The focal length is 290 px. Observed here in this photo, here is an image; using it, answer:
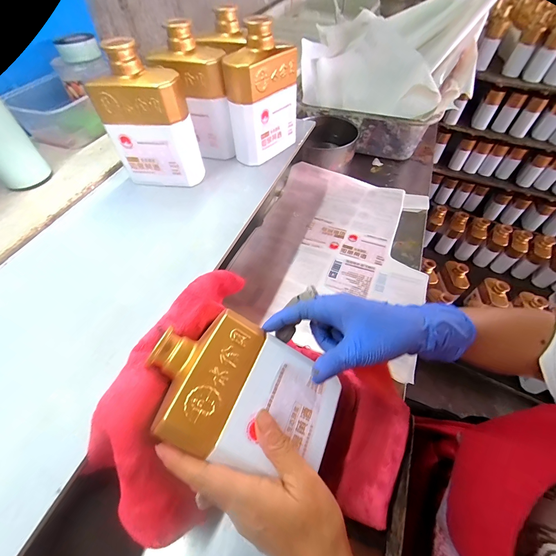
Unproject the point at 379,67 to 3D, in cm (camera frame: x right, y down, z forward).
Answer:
(23.3, -48.3, 66.1)

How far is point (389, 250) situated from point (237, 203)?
272 mm

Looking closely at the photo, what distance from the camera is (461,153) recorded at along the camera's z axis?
3.871 ft

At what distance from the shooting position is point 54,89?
50.5 cm

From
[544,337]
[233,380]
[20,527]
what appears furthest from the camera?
[20,527]

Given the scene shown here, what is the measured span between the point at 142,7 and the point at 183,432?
907 millimetres

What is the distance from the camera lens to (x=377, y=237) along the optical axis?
513mm

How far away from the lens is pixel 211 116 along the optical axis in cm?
41.6

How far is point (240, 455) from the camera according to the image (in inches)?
8.58

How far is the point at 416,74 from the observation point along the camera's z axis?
57.6 centimetres

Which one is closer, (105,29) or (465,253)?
(105,29)

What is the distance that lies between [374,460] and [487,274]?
1.140 metres

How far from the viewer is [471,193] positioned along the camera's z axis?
1.276 m

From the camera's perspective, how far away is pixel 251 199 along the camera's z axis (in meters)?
0.495

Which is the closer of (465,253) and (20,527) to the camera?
(20,527)

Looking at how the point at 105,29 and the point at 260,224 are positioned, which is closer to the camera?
the point at 260,224

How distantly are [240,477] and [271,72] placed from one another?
0.447 meters

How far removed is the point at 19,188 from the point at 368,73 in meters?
0.762

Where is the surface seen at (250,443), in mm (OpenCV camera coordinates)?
(-21, 128, 223)

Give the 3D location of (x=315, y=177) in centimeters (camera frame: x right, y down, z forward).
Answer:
(7.6, -20.8, 59.5)

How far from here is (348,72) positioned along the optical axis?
784mm

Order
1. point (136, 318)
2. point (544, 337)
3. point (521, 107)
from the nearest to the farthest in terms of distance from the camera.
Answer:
1. point (544, 337)
2. point (136, 318)
3. point (521, 107)

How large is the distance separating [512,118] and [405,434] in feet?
4.178
